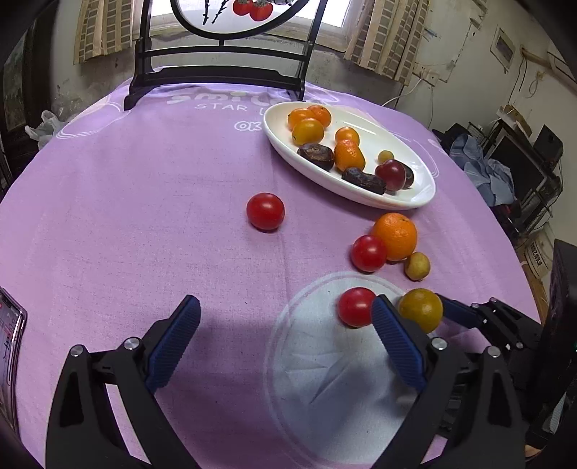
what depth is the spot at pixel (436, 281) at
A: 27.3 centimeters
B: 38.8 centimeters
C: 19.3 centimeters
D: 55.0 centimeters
C
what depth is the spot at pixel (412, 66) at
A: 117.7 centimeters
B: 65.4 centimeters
B
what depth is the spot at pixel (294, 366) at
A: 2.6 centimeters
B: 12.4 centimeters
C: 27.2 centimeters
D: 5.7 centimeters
B
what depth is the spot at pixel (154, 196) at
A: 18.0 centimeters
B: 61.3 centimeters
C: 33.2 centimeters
A
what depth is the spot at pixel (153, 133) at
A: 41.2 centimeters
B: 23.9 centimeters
B
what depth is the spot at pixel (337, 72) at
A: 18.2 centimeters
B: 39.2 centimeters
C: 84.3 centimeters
C
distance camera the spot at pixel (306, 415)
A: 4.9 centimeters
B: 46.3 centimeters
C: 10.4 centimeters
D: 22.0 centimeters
C
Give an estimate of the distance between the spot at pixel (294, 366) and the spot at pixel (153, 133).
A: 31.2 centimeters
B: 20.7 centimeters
A
